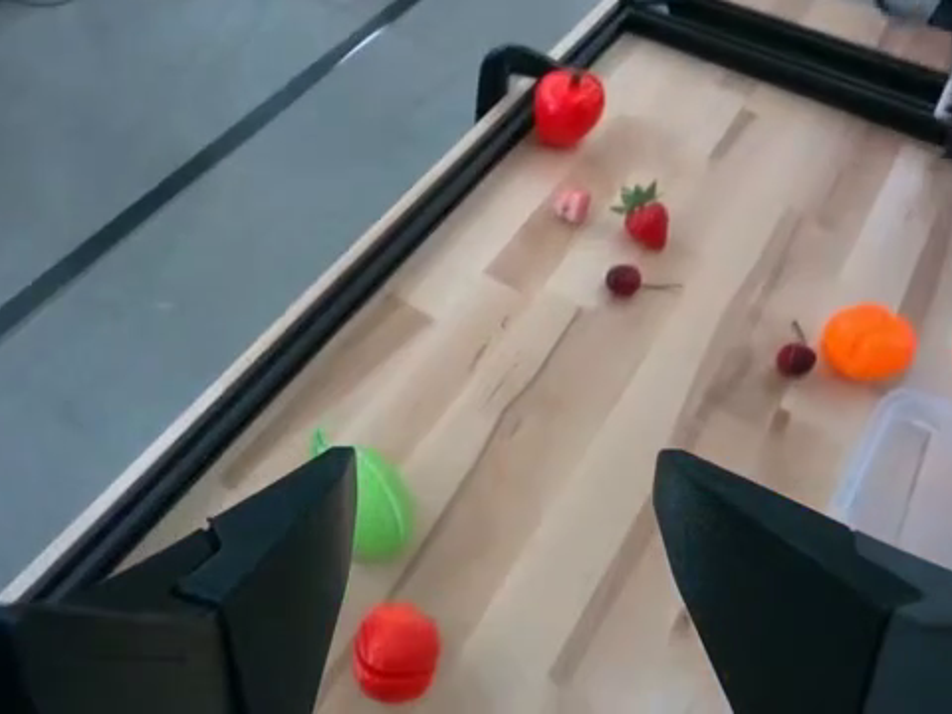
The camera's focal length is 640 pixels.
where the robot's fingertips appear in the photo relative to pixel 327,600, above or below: Above
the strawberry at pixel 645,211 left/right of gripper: Right
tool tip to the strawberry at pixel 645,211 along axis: 386 mm
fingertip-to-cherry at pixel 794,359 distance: 370 mm
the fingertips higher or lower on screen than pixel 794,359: Lower
